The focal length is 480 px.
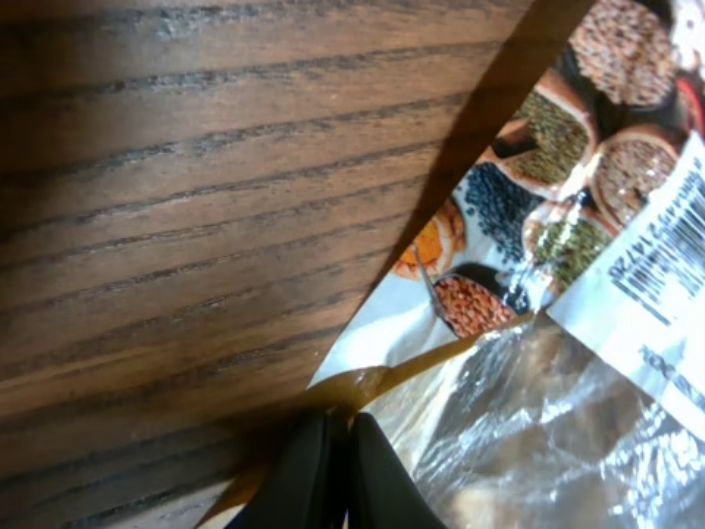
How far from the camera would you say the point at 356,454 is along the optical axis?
0.241 feet

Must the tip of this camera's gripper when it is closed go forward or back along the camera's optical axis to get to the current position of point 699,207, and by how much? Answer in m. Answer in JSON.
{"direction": "forward", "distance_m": 0.023}

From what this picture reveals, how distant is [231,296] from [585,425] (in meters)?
0.098

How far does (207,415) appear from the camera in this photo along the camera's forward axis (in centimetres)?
7.7

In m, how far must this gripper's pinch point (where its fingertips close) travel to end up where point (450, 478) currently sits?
0.028

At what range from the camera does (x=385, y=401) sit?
9.2 centimetres

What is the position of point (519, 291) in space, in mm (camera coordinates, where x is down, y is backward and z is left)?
(6, -101, -35)

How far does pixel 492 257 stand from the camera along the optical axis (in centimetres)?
9.5

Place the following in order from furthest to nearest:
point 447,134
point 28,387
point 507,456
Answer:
1. point 507,456
2. point 447,134
3. point 28,387

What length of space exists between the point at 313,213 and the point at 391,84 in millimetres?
23

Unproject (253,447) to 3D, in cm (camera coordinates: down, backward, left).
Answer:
(3.3, -8.5, 1.8)

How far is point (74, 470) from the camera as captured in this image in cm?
6.8

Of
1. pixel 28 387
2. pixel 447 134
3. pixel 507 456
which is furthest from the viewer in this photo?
pixel 507 456

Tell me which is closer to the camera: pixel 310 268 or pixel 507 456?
pixel 310 268

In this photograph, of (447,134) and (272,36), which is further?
(447,134)

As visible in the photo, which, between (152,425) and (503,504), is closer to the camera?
(152,425)

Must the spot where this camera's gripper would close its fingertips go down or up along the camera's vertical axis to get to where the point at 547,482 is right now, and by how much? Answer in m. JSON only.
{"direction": "down", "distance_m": 0.021}

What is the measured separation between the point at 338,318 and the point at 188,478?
0.122 ft

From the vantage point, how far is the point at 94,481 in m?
0.070

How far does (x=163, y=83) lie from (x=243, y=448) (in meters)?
0.061

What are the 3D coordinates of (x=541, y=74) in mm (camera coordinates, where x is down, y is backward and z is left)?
(-35, -90, -35)

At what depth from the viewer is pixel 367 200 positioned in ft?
0.260

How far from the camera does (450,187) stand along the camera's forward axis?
8.8 cm

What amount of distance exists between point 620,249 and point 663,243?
0.013m

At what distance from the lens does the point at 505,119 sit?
8.8cm

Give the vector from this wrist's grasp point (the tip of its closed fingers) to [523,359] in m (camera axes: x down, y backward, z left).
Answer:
(-0.013, -0.012, -0.043)

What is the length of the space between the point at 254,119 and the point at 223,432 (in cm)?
5.2
